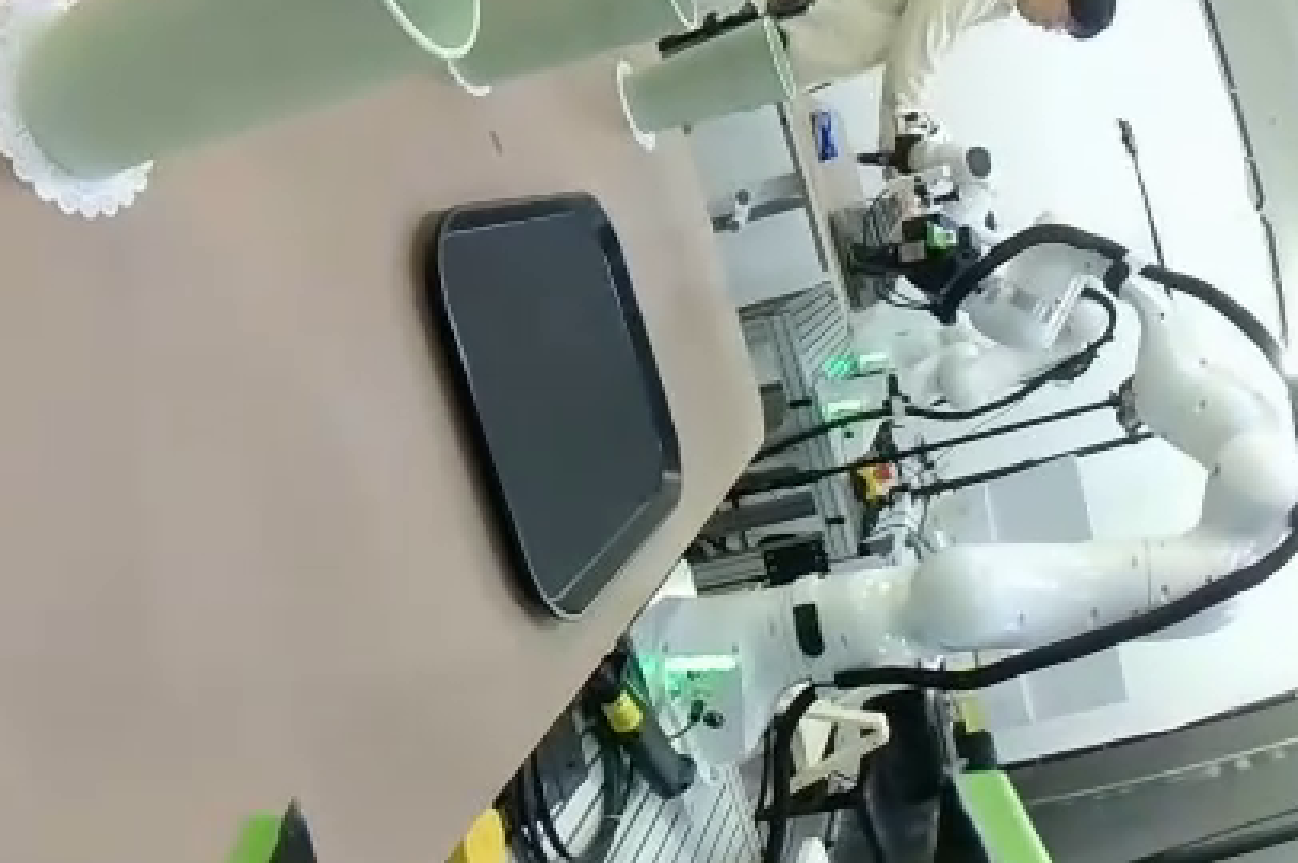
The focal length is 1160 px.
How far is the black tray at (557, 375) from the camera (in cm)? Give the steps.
Real size ≈ 28.4 cm
Opposite edges: (503, 204), (617, 567)
Size in pixels = √((617 - 503)² + (567 - 204)²) = 380 px
Depth = focal length × real size / size in pixels = 1160 × 28.4 / 380 = 86.7 cm
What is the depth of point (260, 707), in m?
0.440
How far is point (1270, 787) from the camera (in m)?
3.801
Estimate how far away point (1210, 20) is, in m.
3.239
